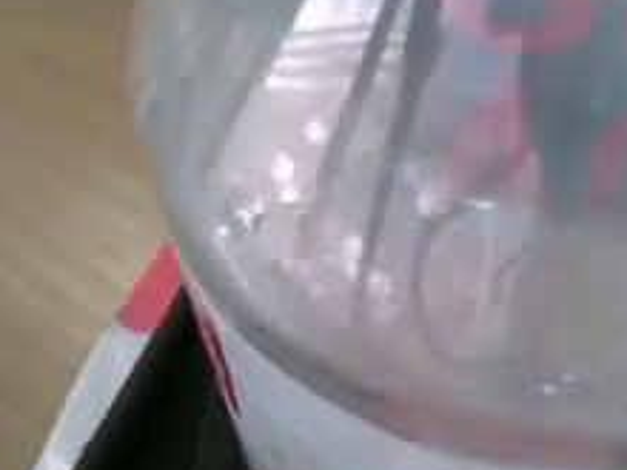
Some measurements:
* **the spot at pixel (95, 152) camera depth (cm):** 44.5
* **dist the spot at pixel (75, 334) to the spot at pixel (95, 152) (cm):** 10.4
* **the spot at pixel (58, 169) camera depth (cm):** 44.6
* **depth to the spot at pixel (84, 286) (cm):** 39.2
* **the spot at pixel (27, 237) depth from viewpoint (cm):** 42.3
* **the spot at pixel (98, 112) z distance from camera (cm):** 46.4
* **farther item, the spot at pixel (112, 78) vs the spot at pixel (75, 334):** spot at pixel (112, 78)
